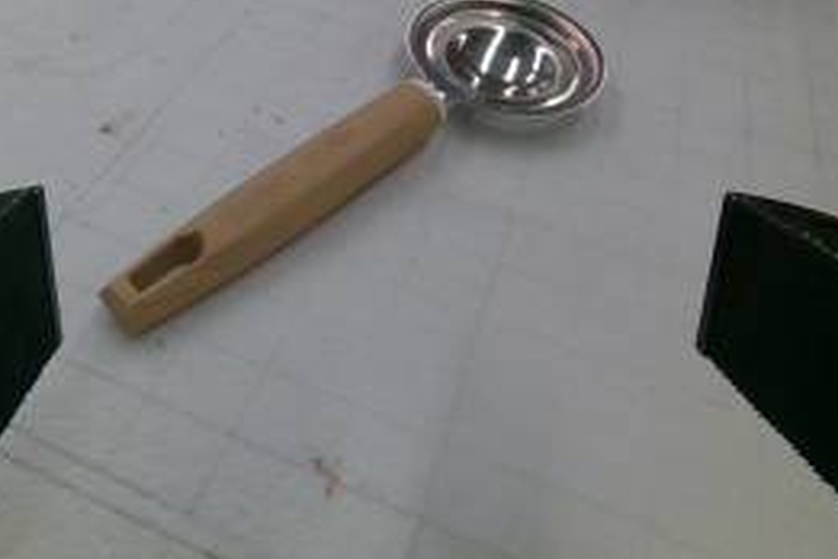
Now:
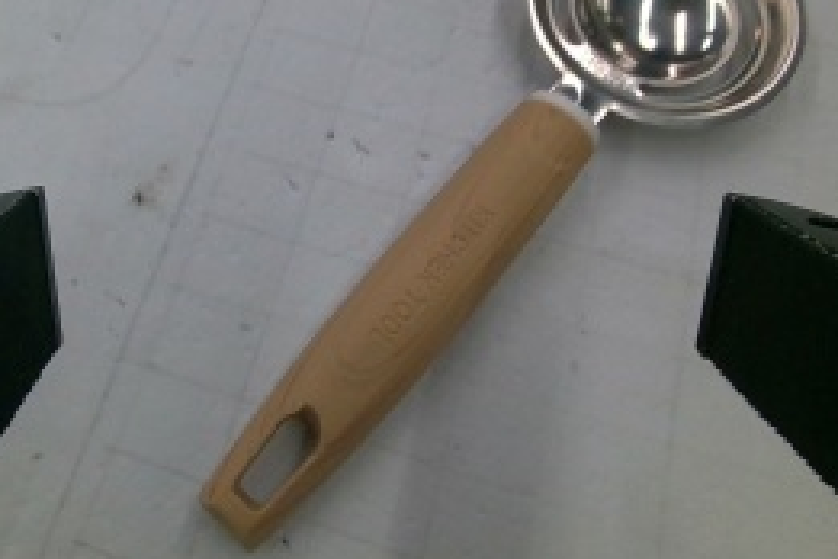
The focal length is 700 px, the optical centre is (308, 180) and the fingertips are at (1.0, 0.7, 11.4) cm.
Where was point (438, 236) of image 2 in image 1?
[315, 143]
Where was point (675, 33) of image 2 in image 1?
[510, 69]
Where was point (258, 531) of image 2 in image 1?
[139, 313]
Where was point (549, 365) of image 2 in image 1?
[393, 257]
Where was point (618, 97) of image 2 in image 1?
[467, 98]
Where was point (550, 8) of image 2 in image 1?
[426, 48]
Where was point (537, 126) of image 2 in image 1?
[399, 93]
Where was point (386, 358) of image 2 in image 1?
[263, 209]
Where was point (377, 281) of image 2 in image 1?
[266, 168]
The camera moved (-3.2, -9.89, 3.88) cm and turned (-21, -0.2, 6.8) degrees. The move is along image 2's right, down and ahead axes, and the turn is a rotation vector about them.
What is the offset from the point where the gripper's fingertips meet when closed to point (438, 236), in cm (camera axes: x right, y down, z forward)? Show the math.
Same point in image 1: (315, 143)
Lens distortion: small
Without the rotation = (315, 143) rotated by (21, 0.2, -6.8) degrees = (297, -132)
Shift in y = -132 - 236 = -368 px
Pixels from centre = -132 - 180 = -312 px
Depth = (focal length × move down - pixels from centre × move ahead) / shift = (700 × (-9.89) - (-312) × 3.88) / (-368) = (-6923 - (-1210.56)) / (-368) = -5712.44 / (-368) = 15.5 cm
Right of the camera = (x - centre x) × depth / focal length = (438 - 308) × 15.5 / 700 = 2.9 cm
Down from the camera = (y - centre y) × depth / focal length = (236 - 180) × 15.5 / 700 = 1.2 cm
From the fingertips = (right, down, depth) - fingertips = (2.9, 1.2, 15.5) - (1.0, 0.7, 11.4) = (1.9, 0.5, 4.1) cm
Between the fingers? no
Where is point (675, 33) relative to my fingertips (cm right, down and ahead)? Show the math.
Same point in image 1: (510, 69)
Lens distortion: small
Without the rotation = (510, 69) rotated by (21, 0.2, -6.8) degrees = (509, -253)
Shift in y = -253 - 33 = -286 px
Pixels from centre = -253 - 180 = -433 px
Depth = (focal length × move down - pixels from centre × move ahead) / shift = (700 × (-9.89) - (-433) × 3.88) / (-286) = (-6923 - (-1680.04)) / (-286) = -5242.96 / (-286) = 18.3 cm
Right of the camera = (x - centre x) × depth / focal length = (675 - 308) × 18.3 / 700 = 9.6 cm
Down from the camera = (y - centre y) × depth / focal length = (33 - 180) × 18.3 / 700 = -3.8 cm
From the fingertips = (right, down, depth) - fingertips = (9.6, -3.8, 18.3) - (1.0, 0.7, 11.4) = (8.6, -4.5, 6.9) cm
Between the fingers? no
